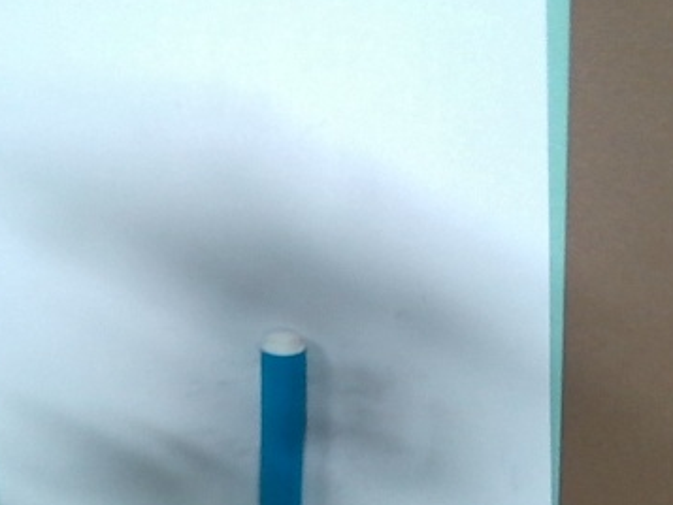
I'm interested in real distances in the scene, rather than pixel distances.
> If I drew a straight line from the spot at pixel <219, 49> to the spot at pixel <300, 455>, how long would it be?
Around 14.4 cm.
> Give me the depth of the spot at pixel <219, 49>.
About 24.9 cm from the camera.
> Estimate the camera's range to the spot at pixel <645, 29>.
The spot at pixel <645, 29> sits about 25.2 cm away.
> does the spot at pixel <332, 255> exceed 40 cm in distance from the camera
no
